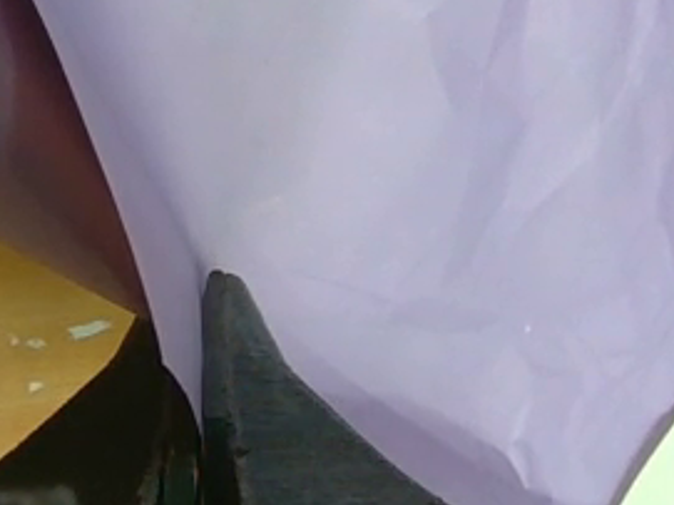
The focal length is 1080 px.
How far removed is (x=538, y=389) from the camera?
270 millimetres

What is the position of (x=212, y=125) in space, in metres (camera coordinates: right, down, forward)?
(-0.022, -0.022, 0.185)

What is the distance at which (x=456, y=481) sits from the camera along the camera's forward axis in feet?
0.80

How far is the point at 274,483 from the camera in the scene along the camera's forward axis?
80 millimetres

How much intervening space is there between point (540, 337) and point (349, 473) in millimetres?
190

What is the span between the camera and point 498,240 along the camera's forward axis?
24.9 cm

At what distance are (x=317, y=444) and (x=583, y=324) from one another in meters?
0.20

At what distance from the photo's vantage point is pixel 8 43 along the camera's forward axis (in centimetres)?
14.7

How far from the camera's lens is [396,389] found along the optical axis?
8.99 inches

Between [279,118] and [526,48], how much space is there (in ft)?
0.25

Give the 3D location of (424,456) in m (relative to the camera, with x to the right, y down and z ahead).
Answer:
(0.017, 0.043, 0.235)

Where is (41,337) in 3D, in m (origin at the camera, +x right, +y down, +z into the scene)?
(-0.050, 0.014, 0.176)

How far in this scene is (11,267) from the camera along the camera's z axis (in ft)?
0.55

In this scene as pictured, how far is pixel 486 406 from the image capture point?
9.98 inches

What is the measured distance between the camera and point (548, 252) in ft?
0.87

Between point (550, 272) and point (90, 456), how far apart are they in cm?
19.6

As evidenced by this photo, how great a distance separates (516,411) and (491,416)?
0.01 m
